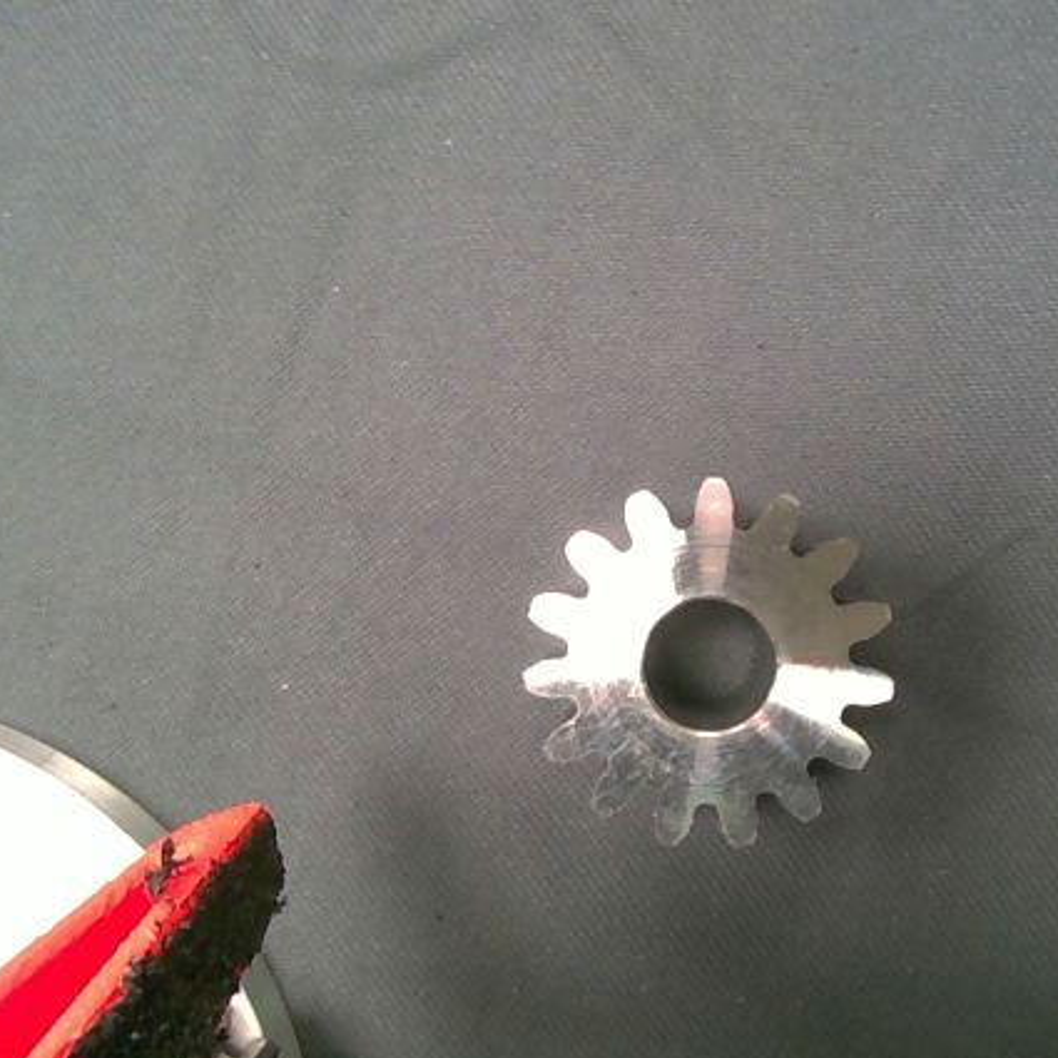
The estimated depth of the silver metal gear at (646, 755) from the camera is 0.113 meters.
